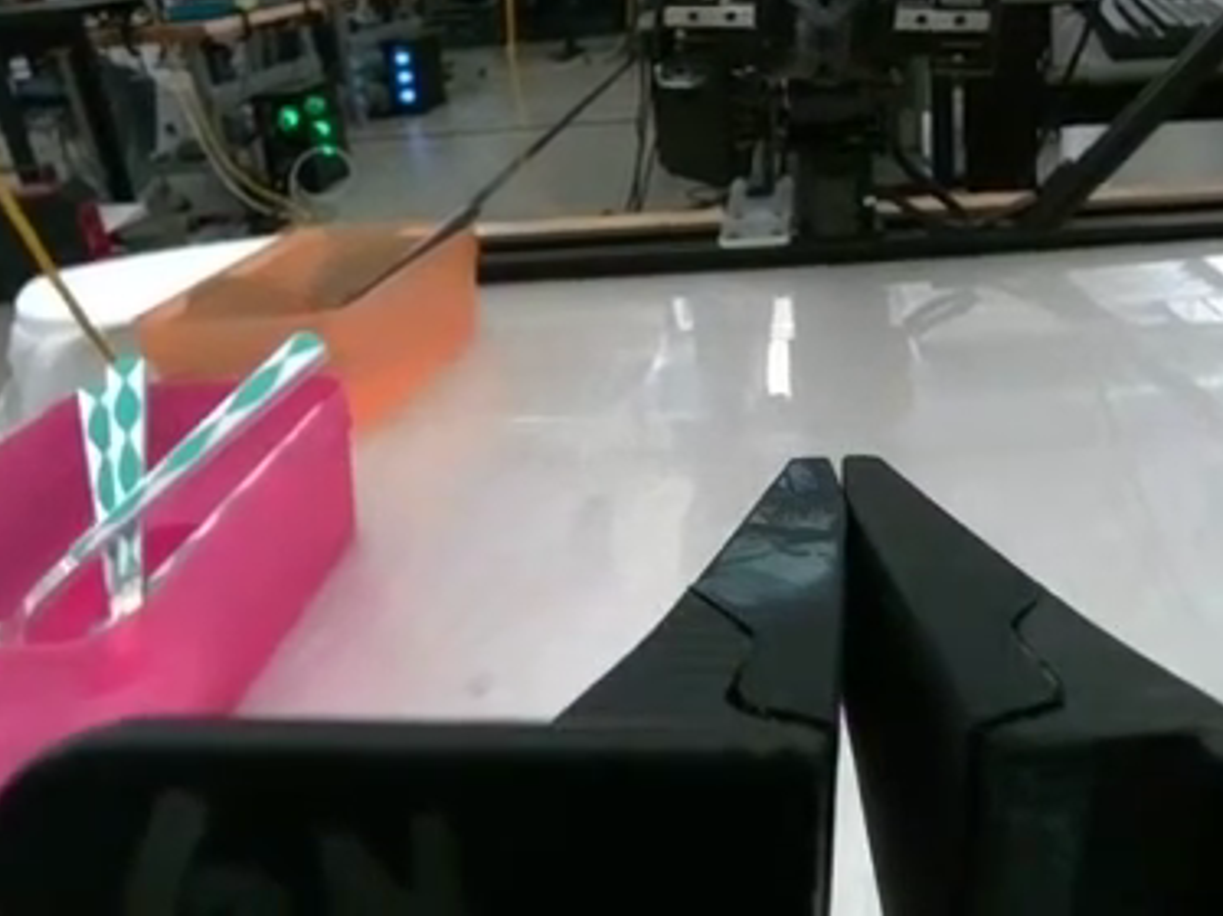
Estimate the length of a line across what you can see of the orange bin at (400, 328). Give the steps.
Actual size ~ 18.1 cm
Edge pixels: (138, 327), (472, 327)
Size in the image = 472 - 138 = 334 px
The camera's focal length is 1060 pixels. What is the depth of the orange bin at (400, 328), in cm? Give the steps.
Depth = focal length * actual size / size in the image = 1060 * 18.1 / 334 = 57.4 cm
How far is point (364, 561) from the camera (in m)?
0.436
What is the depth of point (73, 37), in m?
3.274
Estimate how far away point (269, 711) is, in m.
0.357
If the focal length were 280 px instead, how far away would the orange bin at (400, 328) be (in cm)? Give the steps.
Depth = focal length * actual size / size in the image = 280 * 18.1 / 334 = 15.2 cm
